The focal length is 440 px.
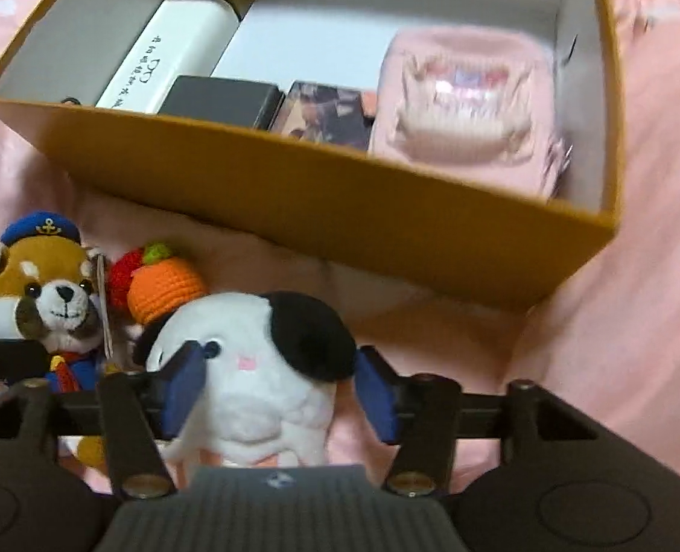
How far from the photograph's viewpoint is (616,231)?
0.363ft

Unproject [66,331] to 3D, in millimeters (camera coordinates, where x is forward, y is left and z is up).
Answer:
(186, 129, -28)

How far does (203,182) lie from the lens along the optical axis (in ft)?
0.616

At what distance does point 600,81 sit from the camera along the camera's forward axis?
140mm

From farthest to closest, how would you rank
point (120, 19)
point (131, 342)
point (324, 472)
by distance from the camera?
point (120, 19), point (131, 342), point (324, 472)

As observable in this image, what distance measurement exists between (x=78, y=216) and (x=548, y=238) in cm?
27.7

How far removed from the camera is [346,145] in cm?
22.8

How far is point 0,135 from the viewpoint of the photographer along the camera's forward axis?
0.230 m

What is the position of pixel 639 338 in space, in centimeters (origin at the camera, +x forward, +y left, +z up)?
(12.7, -10.1, -2.2)

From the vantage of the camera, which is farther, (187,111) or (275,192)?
(187,111)

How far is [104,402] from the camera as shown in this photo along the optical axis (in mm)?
80

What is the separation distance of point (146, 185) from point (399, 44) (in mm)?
153

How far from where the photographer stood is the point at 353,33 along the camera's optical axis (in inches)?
11.09

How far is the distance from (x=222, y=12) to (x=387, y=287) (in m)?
0.232

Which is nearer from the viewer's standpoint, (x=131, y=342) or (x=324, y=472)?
(x=324, y=472)

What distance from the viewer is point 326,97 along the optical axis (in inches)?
9.43

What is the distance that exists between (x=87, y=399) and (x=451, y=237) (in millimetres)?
127

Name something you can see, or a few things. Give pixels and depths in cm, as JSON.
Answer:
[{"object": "crochet orange", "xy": [167, 289], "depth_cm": 20.6}, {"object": "white dog", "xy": [263, 371], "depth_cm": 13.8}, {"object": "open box", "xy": [317, 198], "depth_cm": 16.6}]
